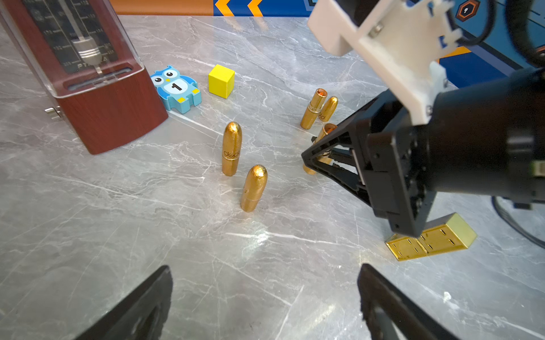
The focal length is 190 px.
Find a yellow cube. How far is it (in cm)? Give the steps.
Location: (221, 81)
Edges: (215, 94), (226, 68)
Size in pixels = √((226 - 215)² + (94 - 68)²) = 28 px
Real size ≈ 4.0 cm
Distance from the camera = focal length · real size / size in pixels = 190 · 4.0 / 28 = 27.1 cm
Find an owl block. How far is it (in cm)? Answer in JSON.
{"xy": [175, 87], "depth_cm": 26.1}
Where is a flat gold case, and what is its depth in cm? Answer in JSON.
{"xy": [431, 238], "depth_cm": 18.3}
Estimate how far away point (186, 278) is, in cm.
17.1
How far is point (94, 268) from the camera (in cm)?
16.1
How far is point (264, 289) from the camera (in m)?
0.179
